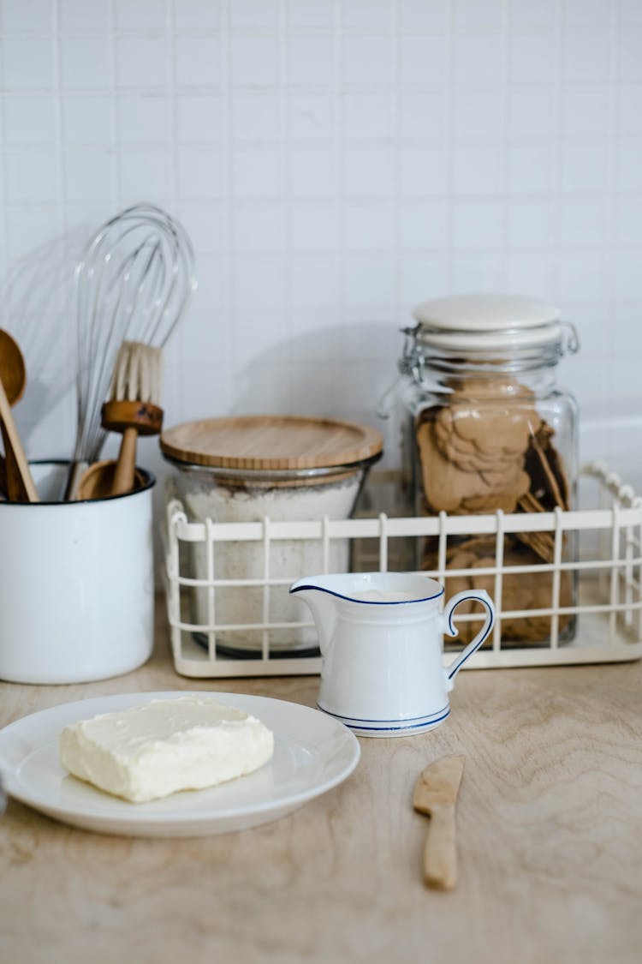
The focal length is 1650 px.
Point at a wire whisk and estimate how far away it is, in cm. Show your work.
Location: (125, 308)
Endpoints: (64, 496), (157, 207)
Span in the image = sqrt((157 - 64)^2 + (496 - 207)^2) = 304 px
Actual span: about 19.1 cm
Distance = focal length * actual span / span in the image = 1650 * 19.1 / 304 = 103.7 cm
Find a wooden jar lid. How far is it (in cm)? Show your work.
Location: (270, 442)
Endpoints: (161, 442), (382, 442)
Span in the image = 382 - 161 = 221 px
Actual span: about 12.8 cm
Distance = focal length * actual span / span in the image = 1650 * 12.8 / 221 = 95.6 cm
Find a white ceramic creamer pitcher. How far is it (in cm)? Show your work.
Location: (386, 648)
Endpoints: (347, 572), (426, 729)
Span in the image = sqrt((426 - 347)^2 + (729 - 572)^2) = 176 px
Actual span: about 9.1 cm
Distance = focal length * actual span / span in the image = 1650 * 9.1 / 176 = 85.3 cm
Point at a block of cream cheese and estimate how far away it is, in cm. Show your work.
Location: (165, 747)
Endpoints: (62, 755), (271, 738)
Span in the image = sqrt((271 - 62)^2 + (755 - 738)^2) = 210 px
Actual span: about 9.9 cm
Distance = focal length * actual span / span in the image = 1650 * 9.9 / 210 = 77.8 cm
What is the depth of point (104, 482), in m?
0.981
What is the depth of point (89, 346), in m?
1.038
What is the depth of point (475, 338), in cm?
93.5
